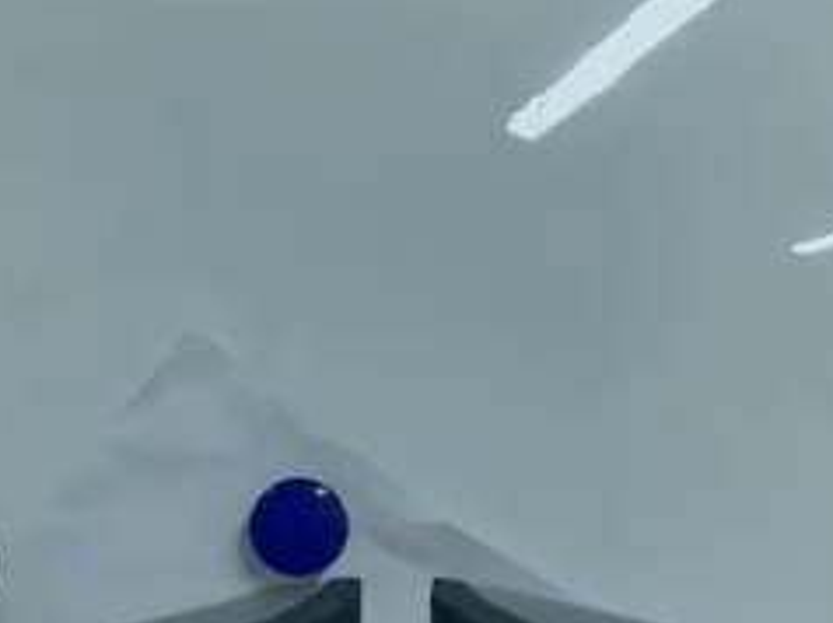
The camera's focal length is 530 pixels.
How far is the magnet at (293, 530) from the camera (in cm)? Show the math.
Physical span ≈ 3.2 cm
Edge pixels: (243, 530), (348, 530)
Apparent span = 348 − 243 = 105 px
Distance = focal length × physical span / apparent span = 530 × 3.2 / 105 = 16.2 cm
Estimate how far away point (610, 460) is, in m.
0.179
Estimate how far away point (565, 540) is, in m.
0.169
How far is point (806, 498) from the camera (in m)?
0.181
